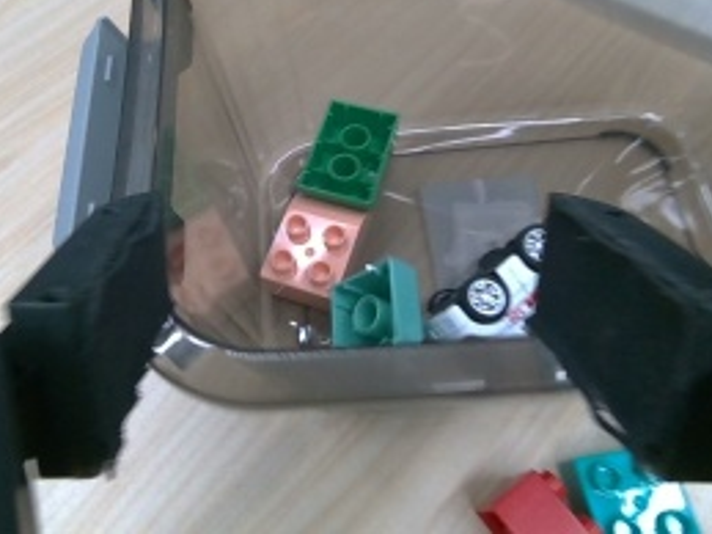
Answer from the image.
To get the green toy block at x=339, y=177 over to the toy car at x=482, y=309, would it have to go right or left in the image?
right
Is the width of the green toy block at x=339, y=177 greater than 2.4 in?
no
To get to the green toy block at x=339, y=177, what vertical direction in the photo does the toy car at x=482, y=309 need to move in?
up
